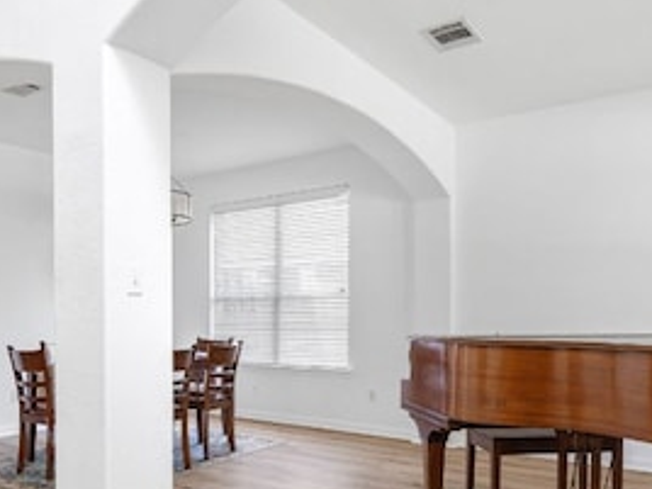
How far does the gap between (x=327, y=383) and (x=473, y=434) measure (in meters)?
3.01

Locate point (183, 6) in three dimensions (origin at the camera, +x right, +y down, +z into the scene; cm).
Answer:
(-51, -80, 218)

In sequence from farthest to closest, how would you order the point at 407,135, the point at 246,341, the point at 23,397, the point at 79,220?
the point at 246,341 → the point at 407,135 → the point at 23,397 → the point at 79,220

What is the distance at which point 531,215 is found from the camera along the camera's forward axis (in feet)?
16.1

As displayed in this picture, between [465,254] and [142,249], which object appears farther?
[465,254]

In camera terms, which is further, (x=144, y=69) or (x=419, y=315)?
(x=419, y=315)

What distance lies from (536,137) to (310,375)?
288 cm

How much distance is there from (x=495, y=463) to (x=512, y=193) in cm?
266

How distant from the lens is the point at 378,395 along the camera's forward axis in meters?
5.53

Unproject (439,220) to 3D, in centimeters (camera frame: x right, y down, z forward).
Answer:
(88, -15, 523)

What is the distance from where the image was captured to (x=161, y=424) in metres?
2.24

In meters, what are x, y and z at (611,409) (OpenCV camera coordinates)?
(0.93, 0.56, 2.09)

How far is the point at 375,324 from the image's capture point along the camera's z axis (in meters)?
5.66

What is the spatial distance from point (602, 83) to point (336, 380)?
10.4ft

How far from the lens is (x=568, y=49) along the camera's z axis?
401 cm

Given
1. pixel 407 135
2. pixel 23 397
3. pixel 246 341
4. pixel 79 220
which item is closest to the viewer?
pixel 79 220

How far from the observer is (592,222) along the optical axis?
472cm

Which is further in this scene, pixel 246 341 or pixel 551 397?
pixel 246 341

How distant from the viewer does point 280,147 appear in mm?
5912

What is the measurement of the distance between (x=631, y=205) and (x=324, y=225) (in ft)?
8.48

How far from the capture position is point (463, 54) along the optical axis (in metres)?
4.04

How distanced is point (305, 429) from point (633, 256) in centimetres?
309

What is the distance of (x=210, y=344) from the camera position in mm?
4905
